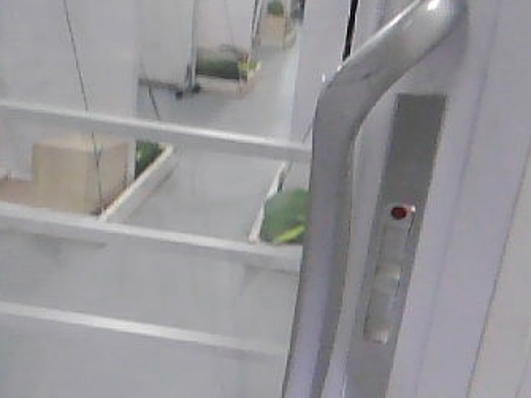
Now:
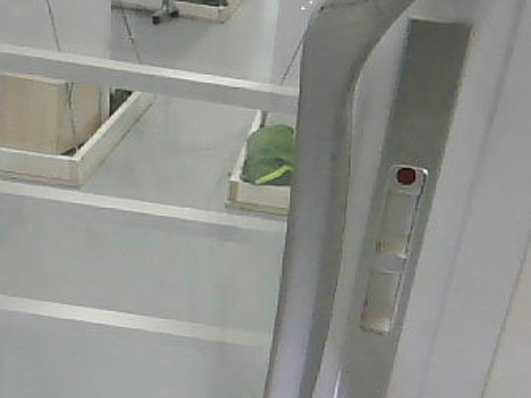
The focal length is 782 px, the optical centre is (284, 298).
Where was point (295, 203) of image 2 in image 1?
[308, 234]
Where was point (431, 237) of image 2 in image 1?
[420, 263]
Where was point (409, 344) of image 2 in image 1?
[403, 354]
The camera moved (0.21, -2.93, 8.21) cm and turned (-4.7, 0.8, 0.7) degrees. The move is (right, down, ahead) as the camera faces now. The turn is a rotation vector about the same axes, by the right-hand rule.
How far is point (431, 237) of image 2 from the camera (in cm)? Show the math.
Match in image 1: (420, 263)
Lens distortion: small
Without the rotation = (420, 263) rotated by (4.7, -0.8, -0.7) degrees = (409, 197)
Parallax in y = 197 − 237 = -40 px
Pixels from centre = 197 − 298 = -101 px
Depth = (focal length × move down − pixels from centre × move ahead) / parallax = (782 × (-2.93) − (-101) × 8.21) / (-40) = (-2291.26 − (-829.21)) / (-40) = -1462.05 / (-40) = 36.6 cm
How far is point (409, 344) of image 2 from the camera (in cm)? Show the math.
Match in image 1: (403, 354)
Lens distortion: small
Without the rotation = (403, 354) rotated by (4.7, -0.8, -0.7) degrees = (392, 288)
Parallax in y = 288 − 344 = -56 px
Pixels from centre = 288 − 298 = -10 px
Depth = (focal length × move down − pixels from centre × move ahead) / parallax = (782 × (-2.93) − (-10) × 8.21) / (-56) = (-2291.26 − (-82.1)) / (-56) = -2209.16 / (-56) = 39.4 cm
